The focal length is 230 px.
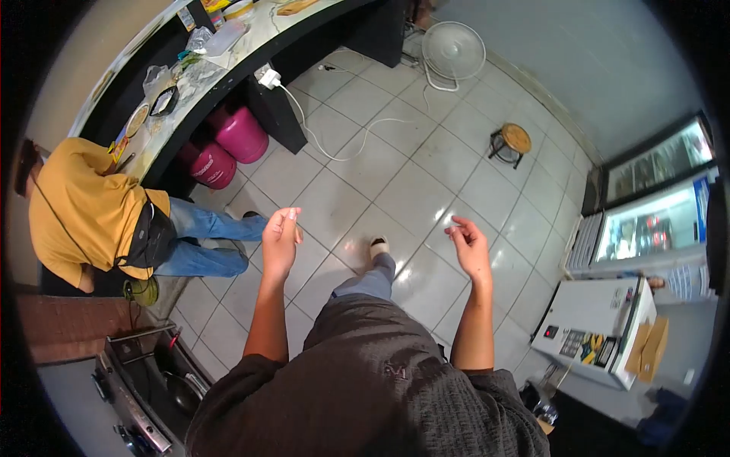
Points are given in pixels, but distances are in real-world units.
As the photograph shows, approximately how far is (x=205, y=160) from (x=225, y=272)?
0.732 meters

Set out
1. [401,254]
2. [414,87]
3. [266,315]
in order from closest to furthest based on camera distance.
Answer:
[266,315], [401,254], [414,87]

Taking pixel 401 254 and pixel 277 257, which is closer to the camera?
pixel 277 257

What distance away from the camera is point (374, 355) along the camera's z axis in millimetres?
283

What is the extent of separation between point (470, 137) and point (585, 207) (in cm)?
129.5

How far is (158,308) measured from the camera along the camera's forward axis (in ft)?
4.069

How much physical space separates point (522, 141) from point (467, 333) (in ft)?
4.980

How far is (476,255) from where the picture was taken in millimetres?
415

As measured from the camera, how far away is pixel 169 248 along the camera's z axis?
0.703 metres

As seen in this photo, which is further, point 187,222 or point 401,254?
point 401,254

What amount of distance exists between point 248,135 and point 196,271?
89.7 centimetres

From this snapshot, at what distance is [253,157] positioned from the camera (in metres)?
1.474

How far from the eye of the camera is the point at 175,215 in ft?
2.312

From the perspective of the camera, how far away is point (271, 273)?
0.361 meters

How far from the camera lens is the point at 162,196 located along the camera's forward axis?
646 millimetres

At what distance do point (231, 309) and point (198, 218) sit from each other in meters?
0.765

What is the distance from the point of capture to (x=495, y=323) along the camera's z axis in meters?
1.405

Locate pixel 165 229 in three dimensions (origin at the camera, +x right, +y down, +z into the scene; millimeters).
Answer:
(-764, -24, 635)

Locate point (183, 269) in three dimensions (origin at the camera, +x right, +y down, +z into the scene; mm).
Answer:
(-884, 160, 851)

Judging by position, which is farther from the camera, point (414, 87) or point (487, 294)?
point (414, 87)

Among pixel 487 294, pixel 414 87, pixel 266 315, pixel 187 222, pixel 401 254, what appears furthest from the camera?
pixel 414 87

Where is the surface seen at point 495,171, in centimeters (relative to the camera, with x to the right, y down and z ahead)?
(95.9, -48.4, 153.4)

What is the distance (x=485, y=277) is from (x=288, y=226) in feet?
1.225
